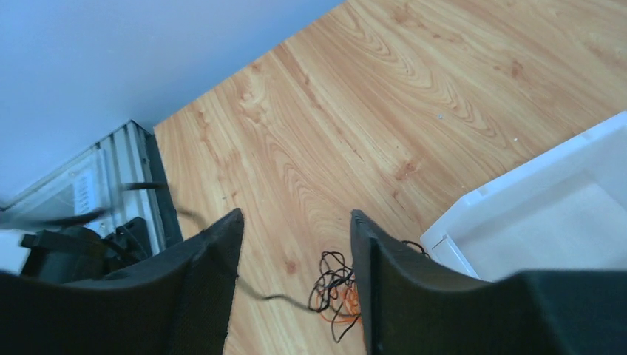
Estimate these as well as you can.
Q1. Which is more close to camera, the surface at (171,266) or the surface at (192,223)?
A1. the surface at (171,266)

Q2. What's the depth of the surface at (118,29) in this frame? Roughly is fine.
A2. 45 centimetres

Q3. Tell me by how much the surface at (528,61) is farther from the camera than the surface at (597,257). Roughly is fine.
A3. 10 centimetres

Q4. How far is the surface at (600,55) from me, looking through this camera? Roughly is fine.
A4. 35 centimetres

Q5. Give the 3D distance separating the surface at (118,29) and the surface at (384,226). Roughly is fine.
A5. 46 centimetres

